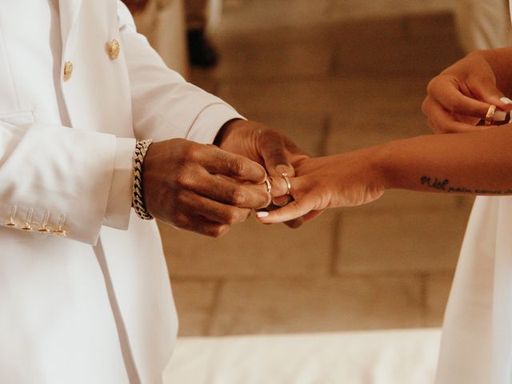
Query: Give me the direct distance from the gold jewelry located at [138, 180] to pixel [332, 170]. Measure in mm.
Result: 244 millimeters.
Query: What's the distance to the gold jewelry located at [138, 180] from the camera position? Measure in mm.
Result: 1184 millimeters.
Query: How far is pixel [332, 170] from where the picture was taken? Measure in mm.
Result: 1313 millimeters.
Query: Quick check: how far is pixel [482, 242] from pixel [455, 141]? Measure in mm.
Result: 197 millimeters.
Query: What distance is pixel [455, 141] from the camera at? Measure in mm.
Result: 1195 millimeters.
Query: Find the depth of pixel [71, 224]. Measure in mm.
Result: 1188 millimeters.
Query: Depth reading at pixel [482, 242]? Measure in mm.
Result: 1346 millimeters.
